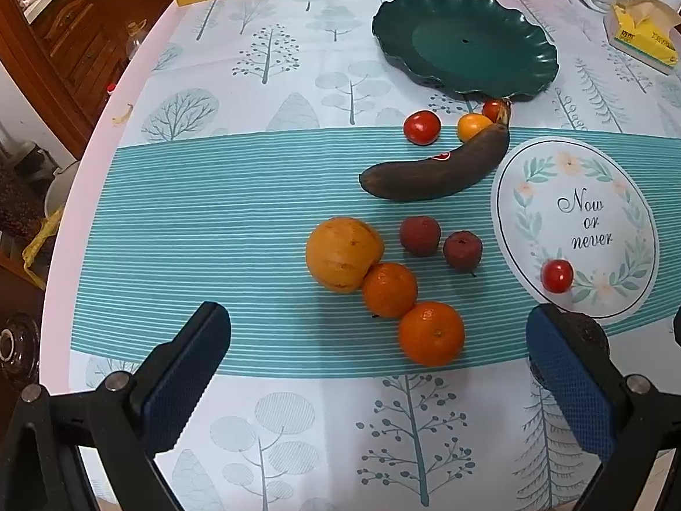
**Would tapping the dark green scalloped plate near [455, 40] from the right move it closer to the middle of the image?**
yes

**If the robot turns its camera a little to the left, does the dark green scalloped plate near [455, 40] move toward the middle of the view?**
no

